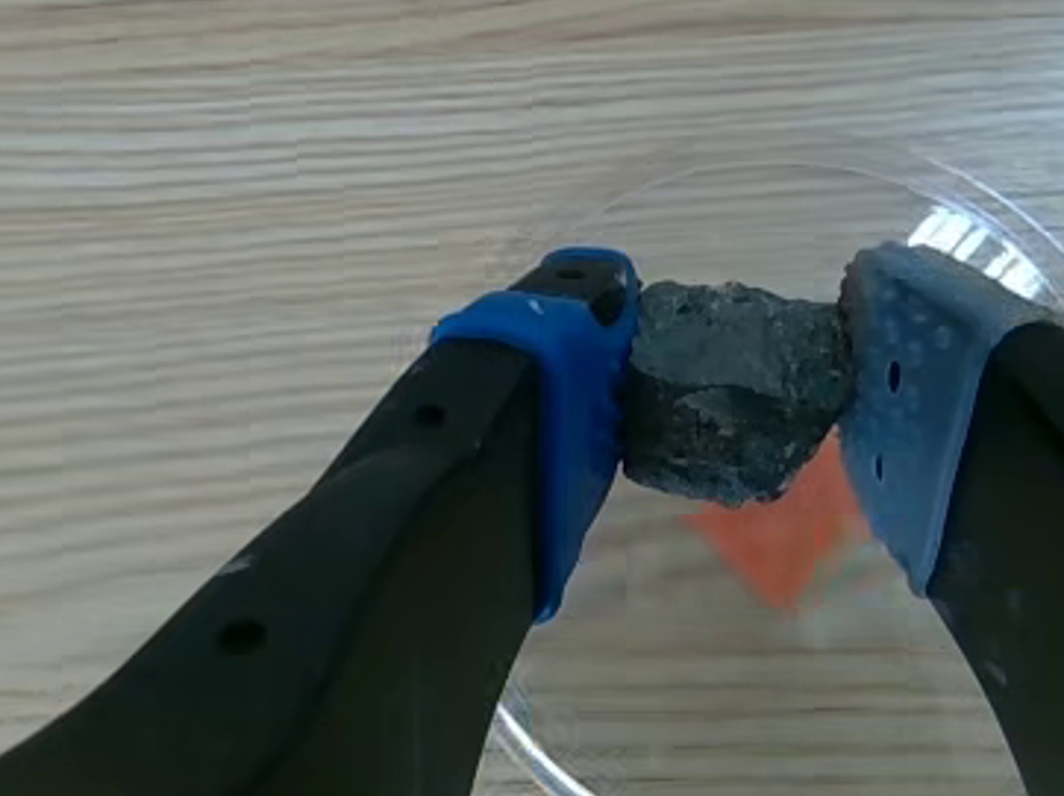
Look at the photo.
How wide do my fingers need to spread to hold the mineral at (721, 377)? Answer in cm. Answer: 2.7 centimeters
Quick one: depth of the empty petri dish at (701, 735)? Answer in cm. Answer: 14.4 centimeters
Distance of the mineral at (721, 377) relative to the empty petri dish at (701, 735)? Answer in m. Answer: 0.046 meters
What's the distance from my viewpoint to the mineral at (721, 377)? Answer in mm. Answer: 136 millimeters
